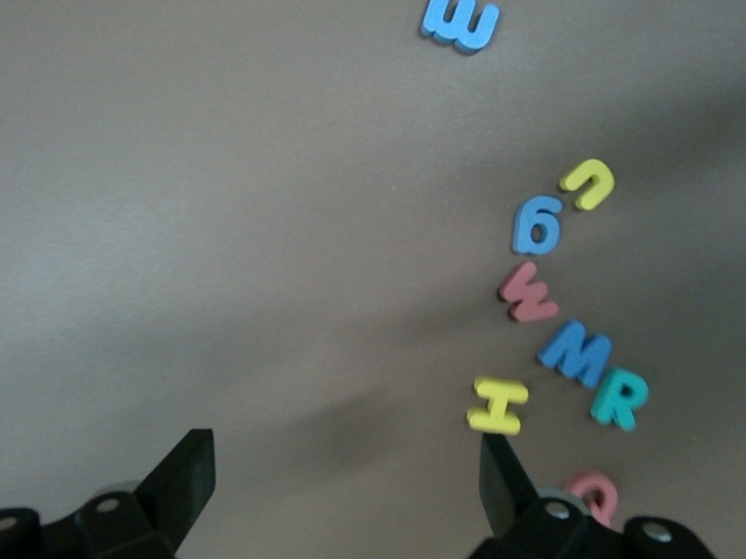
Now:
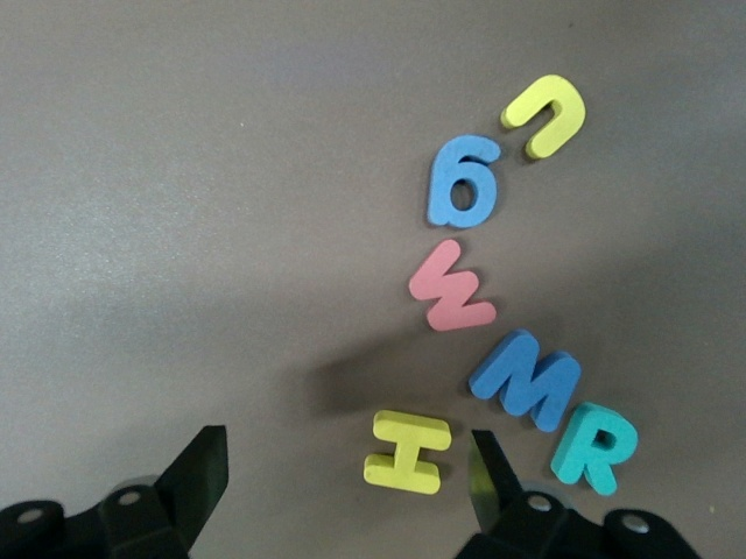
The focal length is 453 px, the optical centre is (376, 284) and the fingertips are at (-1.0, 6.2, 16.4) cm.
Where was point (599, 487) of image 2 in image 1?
[624, 426]
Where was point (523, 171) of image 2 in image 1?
[575, 217]
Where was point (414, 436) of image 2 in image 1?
[503, 393]
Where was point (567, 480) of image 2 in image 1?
[602, 421]
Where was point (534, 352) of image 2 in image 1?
[582, 335]
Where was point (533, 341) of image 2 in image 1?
[581, 328]
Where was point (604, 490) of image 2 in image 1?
[627, 428]
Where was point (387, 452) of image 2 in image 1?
[483, 406]
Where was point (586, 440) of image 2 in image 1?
[615, 393]
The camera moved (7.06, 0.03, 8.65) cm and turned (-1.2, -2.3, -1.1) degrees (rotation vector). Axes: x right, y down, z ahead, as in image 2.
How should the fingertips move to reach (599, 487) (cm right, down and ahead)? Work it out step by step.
Same point in image 1: (624, 426)
Lens distortion: small
Without the rotation = (624, 426) rotated by (1.2, 2.3, 1.1) degrees = (644, 424)
Disparity in y = 424 - 487 = -63 px
Pixels from centre = 424 - 284 = 140 px
Depth = (focal length * move down - pixels from centre * move ahead) / disparity = (453 * 0.03 - 140 * 8.65) / (-63) = (13.59 - 1211) / (-63) = -1197.41 / (-63) = 19.0 cm
Right of the camera ≈ 9.5 cm
Down from the camera ≈ 8.6 cm
Offset = (right, down, depth) - fingertips = (9.5, 8.6, 19.0) - (-1.0, 6.2, 16.4) = (10.5, 2.4, 2.6) cm
Would the fingertips close on that exact spot? no
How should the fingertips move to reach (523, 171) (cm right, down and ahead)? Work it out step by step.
Same point in image 1: (575, 217)
Lens distortion: small
Without the rotation = (575, 217) rotated by (1.2, 2.3, 1.1) degrees = (599, 210)
Disparity in x = 599 - 523 = 76 px
Pixels from centre = 599 - 376 = 223 px
Depth = (focal length * move right - pixels from centre * move ahead) / disparity = (453 * 7.06 - 223 * 8.65) / 76 = (3198.18 - 1928.95) / 76 = 1269.23 / 76 = 16.7 cm
Right of the camera = (x - centre x) * depth / focal length = (523 - 376) * 16.7 / 453 = 5.4 cm
Down from the camera = (y - centre y) * depth / focal length = (171 - 284) * 16.7 / 453 = -4.2 cm
Offset = (right, down, depth) - fingertips = (5.4, -4.2, 16.7) - (-1.0, 6.2, 16.4) = (6.4, -10.4, 0.3) cm
Would the fingertips close on that exact spot? no
